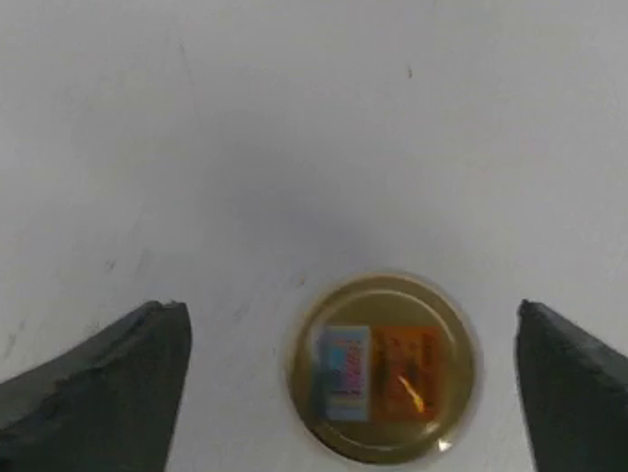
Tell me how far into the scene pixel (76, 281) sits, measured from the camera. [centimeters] approximately 23.6 centimeters
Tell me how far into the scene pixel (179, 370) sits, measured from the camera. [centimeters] approximately 14.5 centimeters
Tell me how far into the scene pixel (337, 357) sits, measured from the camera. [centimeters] approximately 22.7 centimeters
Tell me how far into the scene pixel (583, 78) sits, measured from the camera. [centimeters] approximately 24.9 centimeters
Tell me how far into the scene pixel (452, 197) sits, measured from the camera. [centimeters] approximately 24.0 centimeters
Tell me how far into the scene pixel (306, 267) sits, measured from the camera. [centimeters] approximately 23.6 centimeters
